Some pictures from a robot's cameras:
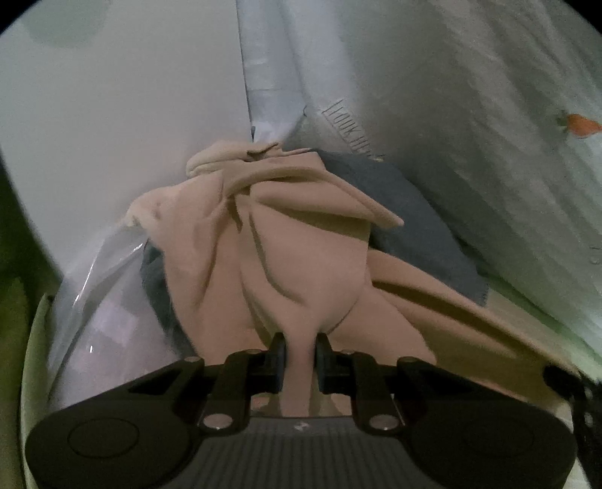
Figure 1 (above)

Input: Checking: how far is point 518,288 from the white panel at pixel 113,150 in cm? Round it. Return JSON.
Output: {"estimate_cm": 66}
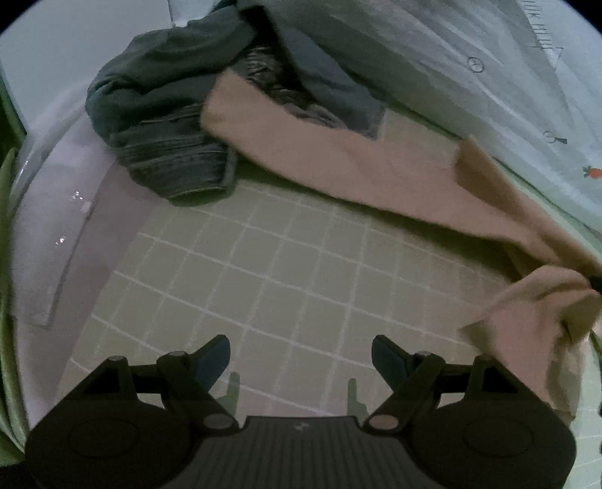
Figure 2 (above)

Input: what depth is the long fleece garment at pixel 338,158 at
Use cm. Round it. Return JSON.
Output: {"estimate_cm": 33}
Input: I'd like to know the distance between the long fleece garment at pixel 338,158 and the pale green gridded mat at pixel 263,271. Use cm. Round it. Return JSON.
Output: {"estimate_cm": 18}
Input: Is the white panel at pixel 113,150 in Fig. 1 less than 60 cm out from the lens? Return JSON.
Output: {"estimate": true}
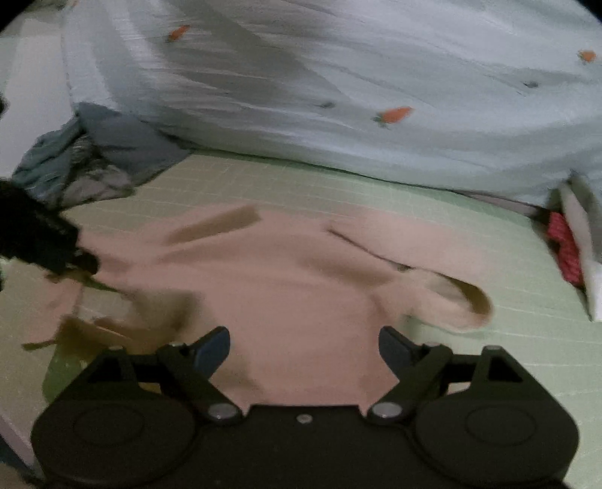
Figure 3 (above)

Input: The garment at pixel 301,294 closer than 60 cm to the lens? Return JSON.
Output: {"estimate": true}
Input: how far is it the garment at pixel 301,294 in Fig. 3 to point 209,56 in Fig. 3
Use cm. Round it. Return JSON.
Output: {"estimate_cm": 51}
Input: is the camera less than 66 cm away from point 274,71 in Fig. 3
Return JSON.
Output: {"estimate": true}
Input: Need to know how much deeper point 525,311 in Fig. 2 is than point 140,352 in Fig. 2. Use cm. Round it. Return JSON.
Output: {"estimate_cm": 8}
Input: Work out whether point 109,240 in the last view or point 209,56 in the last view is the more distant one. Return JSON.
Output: {"estimate": "point 209,56 in the last view"}
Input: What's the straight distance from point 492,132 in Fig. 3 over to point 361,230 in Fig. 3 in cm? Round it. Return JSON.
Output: {"estimate_cm": 34}
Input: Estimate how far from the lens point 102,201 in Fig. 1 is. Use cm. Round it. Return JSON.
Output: {"estimate_cm": 29}
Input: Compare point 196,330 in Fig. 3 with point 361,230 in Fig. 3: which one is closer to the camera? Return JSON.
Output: {"estimate": "point 196,330 in Fig. 3"}
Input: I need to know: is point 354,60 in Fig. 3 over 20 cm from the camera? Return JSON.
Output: {"estimate": true}
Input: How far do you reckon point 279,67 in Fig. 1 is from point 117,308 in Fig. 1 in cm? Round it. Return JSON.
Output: {"estimate_cm": 46}
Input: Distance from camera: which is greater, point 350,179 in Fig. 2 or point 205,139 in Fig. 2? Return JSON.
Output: {"estimate": "point 350,179 in Fig. 2"}
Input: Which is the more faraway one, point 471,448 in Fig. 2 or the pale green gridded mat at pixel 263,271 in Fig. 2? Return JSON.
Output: {"estimate": "pale green gridded mat at pixel 263,271 in Fig. 2"}
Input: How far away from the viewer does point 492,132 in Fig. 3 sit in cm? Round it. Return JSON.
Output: {"estimate_cm": 41}
